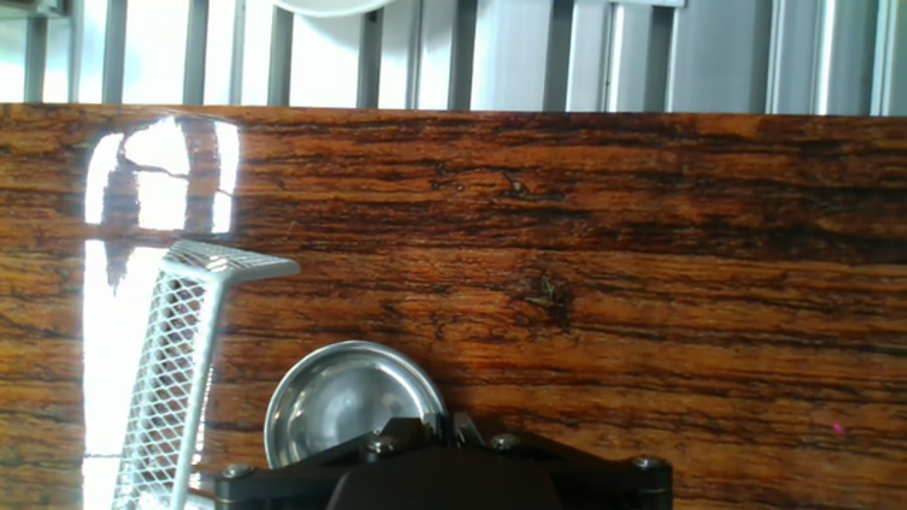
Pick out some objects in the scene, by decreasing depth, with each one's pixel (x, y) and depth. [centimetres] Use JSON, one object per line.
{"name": "silver metal bowl", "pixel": [339, 393], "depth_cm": 25.8}
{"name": "white wire mesh rack", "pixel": [169, 395], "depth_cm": 22.1}

